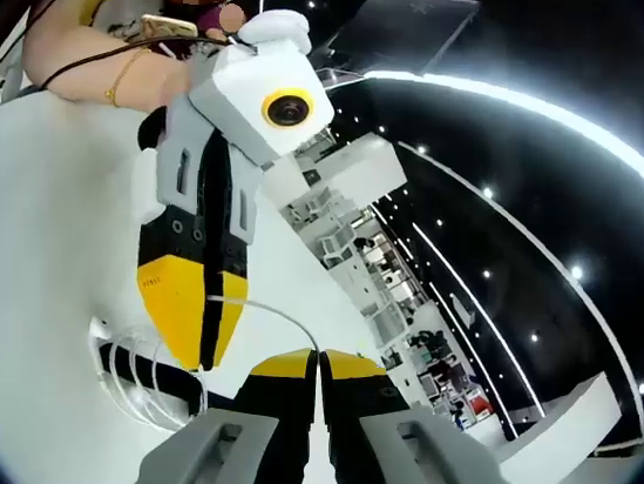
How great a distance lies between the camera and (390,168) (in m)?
4.648

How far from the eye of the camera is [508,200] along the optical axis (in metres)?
2.376

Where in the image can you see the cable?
[268, 308]

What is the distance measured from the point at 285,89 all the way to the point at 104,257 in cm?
16.8

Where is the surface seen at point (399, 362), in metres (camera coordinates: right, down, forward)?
(0.777, 1.199, 2.188)

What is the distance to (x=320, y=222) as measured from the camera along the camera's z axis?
399.5 cm

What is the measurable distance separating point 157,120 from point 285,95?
67 millimetres

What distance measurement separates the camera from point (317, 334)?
0.458 m

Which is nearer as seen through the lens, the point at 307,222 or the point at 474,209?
the point at 474,209

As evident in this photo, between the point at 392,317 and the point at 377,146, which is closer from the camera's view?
the point at 392,317

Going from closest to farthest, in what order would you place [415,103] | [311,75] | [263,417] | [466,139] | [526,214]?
[263,417], [311,75], [526,214], [466,139], [415,103]

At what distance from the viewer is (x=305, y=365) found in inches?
3.62

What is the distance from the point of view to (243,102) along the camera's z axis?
0.106 m

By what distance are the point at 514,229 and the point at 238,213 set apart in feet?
11.539

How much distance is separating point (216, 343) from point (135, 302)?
0.099 meters

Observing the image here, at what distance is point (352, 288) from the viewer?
114.40 inches

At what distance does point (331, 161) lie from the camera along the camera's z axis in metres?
4.791

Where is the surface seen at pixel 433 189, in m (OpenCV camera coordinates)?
(2.079, -0.976, 4.235)
